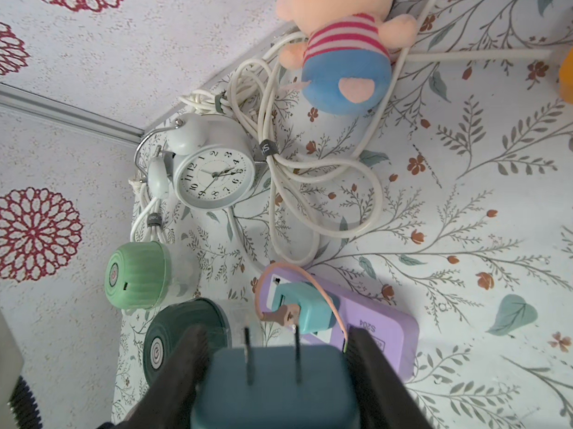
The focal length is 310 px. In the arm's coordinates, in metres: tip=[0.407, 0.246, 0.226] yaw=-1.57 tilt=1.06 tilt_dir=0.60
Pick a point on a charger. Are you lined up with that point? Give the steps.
Charger: pixel (270, 398)
Going straight down, the gripper lands at: (280, 347)
Offset right in the picture ~ 0.008 m (measured parallel to the ground, though from here the point appears left of the landing spot)
Offset up in the picture ~ -0.009 m
Picture right, in the arm's axes = (cos(yaw), sin(yaw)) = (cos(-1.57), sin(-1.57)) = (0.001, -1.000)
Picture up, in the arm's axes = (-sin(yaw), cos(yaw)) = (1.000, 0.001)
Move = offset right * picture right + offset up * picture up = 0.008 * (0.001, -1.000) + (-0.009) * (1.000, 0.001) = (-0.009, -0.008) m
Target = tip + move = (0.407, 0.246) + (-0.009, -0.008) = (0.398, 0.238) m
Distance to move = sqrt((-0.009)**2 + (-0.008)**2) = 0.012 m
Lined up (within 0.02 m)? 0.012 < 0.02, so yes
